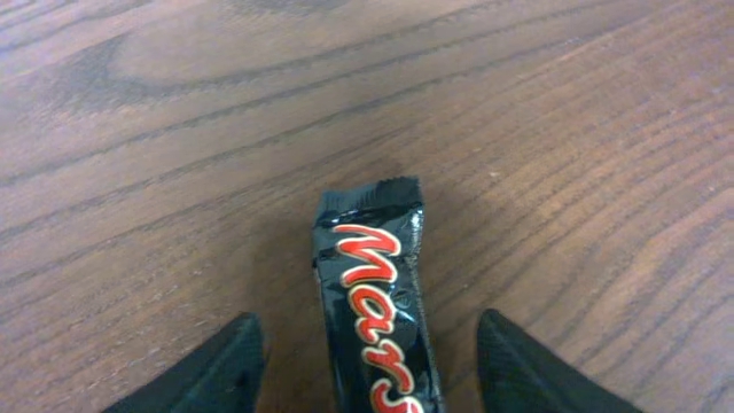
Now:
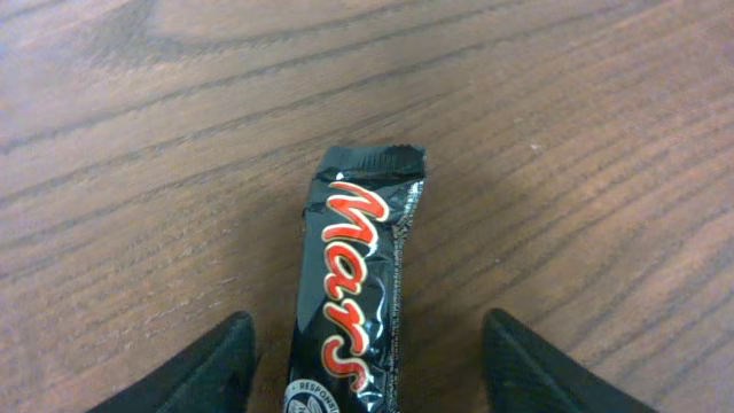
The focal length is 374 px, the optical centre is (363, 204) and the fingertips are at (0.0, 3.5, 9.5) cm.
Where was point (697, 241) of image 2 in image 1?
[645, 255]
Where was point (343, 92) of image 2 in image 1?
[308, 129]
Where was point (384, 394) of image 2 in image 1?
out of view
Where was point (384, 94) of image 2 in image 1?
[348, 130]
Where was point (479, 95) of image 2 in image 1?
[439, 128]
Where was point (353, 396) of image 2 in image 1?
out of view
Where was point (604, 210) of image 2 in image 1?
[561, 231]
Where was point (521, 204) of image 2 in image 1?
[484, 230]
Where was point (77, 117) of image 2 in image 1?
[37, 163]
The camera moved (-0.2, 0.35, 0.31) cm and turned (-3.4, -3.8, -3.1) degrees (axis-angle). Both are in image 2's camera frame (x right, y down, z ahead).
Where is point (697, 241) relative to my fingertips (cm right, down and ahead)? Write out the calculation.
Same point in image 1: (645, 255)
Lens distortion: small
Corrected for the turn = (645, 255) rotated by (3.4, 3.8, 3.1) degrees = (681, 251)
Disparity in x = 681 − 697 = -16 px
Pixels from centre = 681 − 363 = 318 px
Depth = (focal length × move right − pixels from centre × move ahead) / disparity = (374 × (-0.2) − 318 × 0.31) / (-16) = (-74.8 − 98.58) / (-16) = -173.38 / (-16) = 10.8 cm
Right of the camera ≈ 9.8 cm
Down from the camera ≈ 1.1 cm
Offset = (right, down, depth) − fingertips = (9.8, 1.1, 10.8) − (0.0, 3.5, 9.5) = (9.8, -2.4, 1.3) cm
Between the fingers? no
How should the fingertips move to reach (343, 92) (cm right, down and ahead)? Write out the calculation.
Same point in image 1: (308, 129)
Lens distortion: small
Corrected for the turn = (308, 129) rotated by (3.4, 3.8, 3.1) degrees = (337, 104)
Disparity in y = 104 − 92 = 12 px
Pixels from centre = 104 − 204 = -100 px
Depth = (focal length × move down − pixels from centre × move ahead) / disparity = (374 × 0.35 − (-100) × 0.31) / 12 = (130.9 − (-31)) / 12 = 161.9 / 12 = 13.5 cm
Right of the camera = (x − centre x) × depth / focal length = (343 − 363) × 13.5 / 374 = -0.7 cm
Down from the camera = (y − centre y) × depth / focal length = (92 − 204) × 13.5 / 374 = -4.0 cm
Offset = (right, down, depth) − fingertips = (-0.7, -4.0, 13.5) − (0.0, 3.5, 9.5) = (-0.7, -7.5, 4.0) cm
Between the fingers? no
